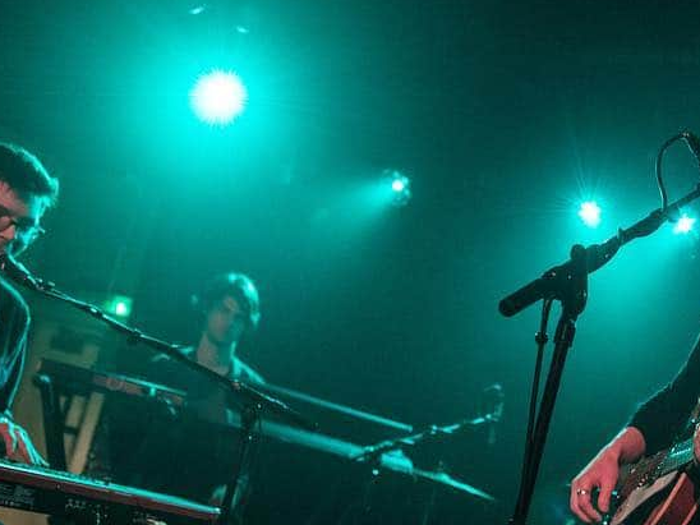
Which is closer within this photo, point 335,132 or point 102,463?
point 102,463

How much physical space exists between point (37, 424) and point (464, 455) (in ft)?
13.5

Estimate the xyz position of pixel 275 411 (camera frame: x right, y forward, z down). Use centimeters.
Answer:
(-33, 366, 67)

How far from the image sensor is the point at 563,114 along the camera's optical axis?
722cm

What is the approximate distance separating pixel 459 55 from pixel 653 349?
11.8ft

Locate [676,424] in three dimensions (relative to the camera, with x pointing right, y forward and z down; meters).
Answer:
(1.23, 3.01, 0.61)

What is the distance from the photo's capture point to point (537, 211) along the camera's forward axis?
8481 mm

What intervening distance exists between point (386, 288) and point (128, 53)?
3502 mm

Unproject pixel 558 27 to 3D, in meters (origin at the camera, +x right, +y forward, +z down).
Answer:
(1.52, 5.98, -1.70)

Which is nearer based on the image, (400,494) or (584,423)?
(400,494)

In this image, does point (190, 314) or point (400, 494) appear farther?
point (190, 314)

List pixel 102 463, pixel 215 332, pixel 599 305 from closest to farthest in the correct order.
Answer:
pixel 102 463, pixel 215 332, pixel 599 305

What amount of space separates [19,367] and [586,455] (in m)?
5.88

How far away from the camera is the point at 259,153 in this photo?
902 centimetres

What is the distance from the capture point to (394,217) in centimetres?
897

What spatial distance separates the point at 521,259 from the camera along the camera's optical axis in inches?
339

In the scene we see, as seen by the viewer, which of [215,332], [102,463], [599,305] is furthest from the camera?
[599,305]

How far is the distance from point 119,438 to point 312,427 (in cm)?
293

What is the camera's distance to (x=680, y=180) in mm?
7778

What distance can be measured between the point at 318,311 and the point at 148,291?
71.9 inches

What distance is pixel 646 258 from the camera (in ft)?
26.6

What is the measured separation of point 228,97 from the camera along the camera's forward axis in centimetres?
714

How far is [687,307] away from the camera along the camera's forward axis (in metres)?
7.91
